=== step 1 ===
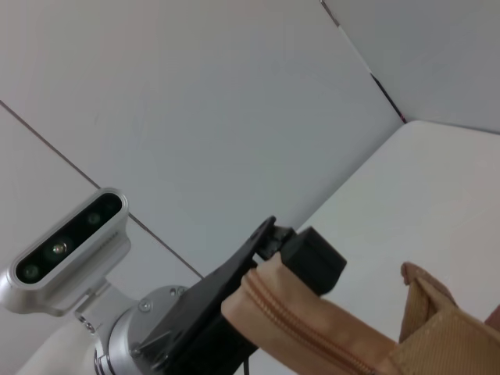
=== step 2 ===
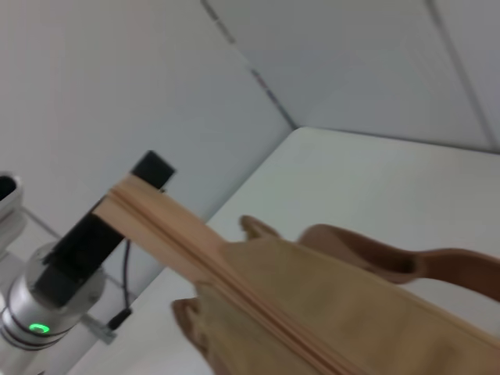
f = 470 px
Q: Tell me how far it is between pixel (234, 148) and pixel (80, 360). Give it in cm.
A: roughly 41.9 centimetres
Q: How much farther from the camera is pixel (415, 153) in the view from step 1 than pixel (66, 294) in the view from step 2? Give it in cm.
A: 34.6 centimetres
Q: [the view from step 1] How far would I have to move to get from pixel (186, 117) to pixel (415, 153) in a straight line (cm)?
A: roughly 32.5 centimetres
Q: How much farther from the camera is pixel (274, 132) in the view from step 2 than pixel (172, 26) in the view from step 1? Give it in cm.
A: 23.0 centimetres
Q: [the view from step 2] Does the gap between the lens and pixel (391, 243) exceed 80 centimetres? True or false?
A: false
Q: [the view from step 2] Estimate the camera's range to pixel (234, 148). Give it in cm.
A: roughly 82.4 centimetres
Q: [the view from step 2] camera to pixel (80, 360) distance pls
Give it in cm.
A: roughly 74.6 centimetres
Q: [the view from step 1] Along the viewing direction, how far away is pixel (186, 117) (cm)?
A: roughly 66.0 centimetres
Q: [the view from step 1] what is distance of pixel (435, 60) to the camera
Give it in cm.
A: roughly 58.3 centimetres
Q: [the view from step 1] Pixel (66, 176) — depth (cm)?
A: roughly 62.6 centimetres
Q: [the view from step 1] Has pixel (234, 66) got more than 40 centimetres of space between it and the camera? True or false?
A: true
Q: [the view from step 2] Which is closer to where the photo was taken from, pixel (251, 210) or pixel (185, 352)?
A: pixel (185, 352)
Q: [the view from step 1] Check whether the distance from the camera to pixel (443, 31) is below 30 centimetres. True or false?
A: false
